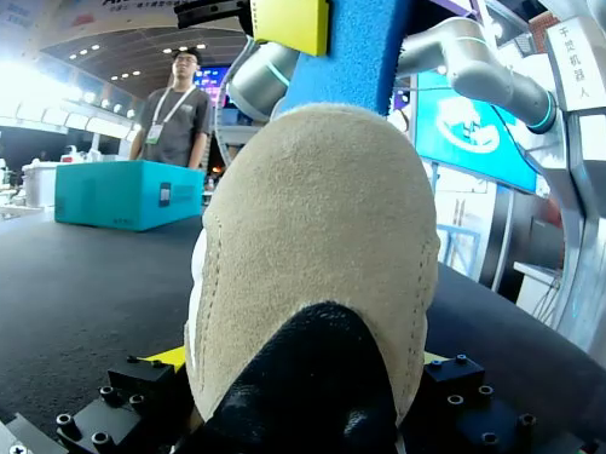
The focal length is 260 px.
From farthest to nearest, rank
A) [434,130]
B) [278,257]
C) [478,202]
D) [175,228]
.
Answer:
1. [478,202]
2. [434,130]
3. [175,228]
4. [278,257]

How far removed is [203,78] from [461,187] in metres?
7.831

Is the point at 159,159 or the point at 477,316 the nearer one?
the point at 477,316

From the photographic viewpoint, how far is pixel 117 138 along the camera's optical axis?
517.5 centimetres

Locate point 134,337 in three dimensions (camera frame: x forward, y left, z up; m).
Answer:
(0.133, 0.114, -0.072)

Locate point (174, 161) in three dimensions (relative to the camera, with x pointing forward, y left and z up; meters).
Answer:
(1.322, 0.737, 0.391)

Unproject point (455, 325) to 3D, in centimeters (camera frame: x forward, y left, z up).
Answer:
(21.4, -15.7, -9.7)

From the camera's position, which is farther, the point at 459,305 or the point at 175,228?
the point at 175,228

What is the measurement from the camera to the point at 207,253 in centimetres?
6.2

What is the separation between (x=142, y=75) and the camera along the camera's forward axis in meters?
5.231

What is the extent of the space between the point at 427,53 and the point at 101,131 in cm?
731.3

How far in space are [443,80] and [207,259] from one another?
189.7cm

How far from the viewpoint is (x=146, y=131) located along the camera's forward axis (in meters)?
1.237

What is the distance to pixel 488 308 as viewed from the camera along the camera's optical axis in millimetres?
264

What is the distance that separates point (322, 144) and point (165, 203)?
0.559m

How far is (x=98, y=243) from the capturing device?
0.311m

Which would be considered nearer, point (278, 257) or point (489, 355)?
point (278, 257)

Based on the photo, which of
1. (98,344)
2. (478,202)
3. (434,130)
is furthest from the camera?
(478,202)

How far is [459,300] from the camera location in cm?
28.4

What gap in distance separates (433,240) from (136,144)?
1655 millimetres

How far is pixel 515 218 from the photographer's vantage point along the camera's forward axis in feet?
4.721

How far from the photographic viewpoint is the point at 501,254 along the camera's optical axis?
151.1 centimetres

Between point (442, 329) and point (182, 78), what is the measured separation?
5.277 feet
